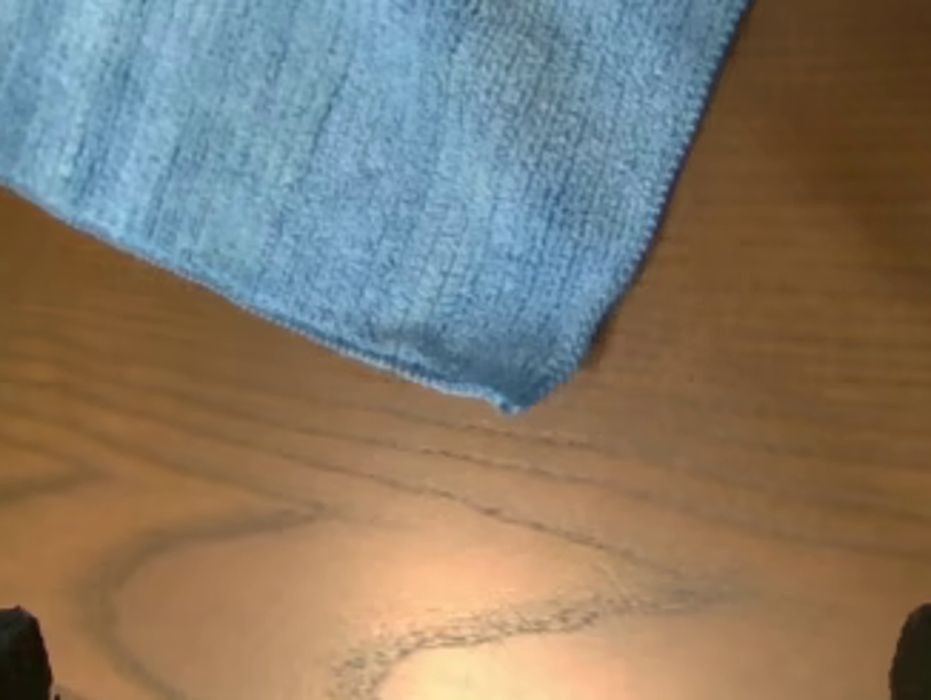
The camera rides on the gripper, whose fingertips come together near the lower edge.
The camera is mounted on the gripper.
I'd like to know the vertical offset, gripper frame, from my fingers' line to the blue cloth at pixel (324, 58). Roughly is fine. 4 cm up in the wrist view.
What's the horizontal offset of the blue cloth from the tool tip in this view? Roughly is fine. For the blue cloth: 4 cm to the left.
How far in front of the tool tip does the blue cloth sit along the gripper's axis, ignoring sideways offset? Roughly is fine. That'd be 20 cm.
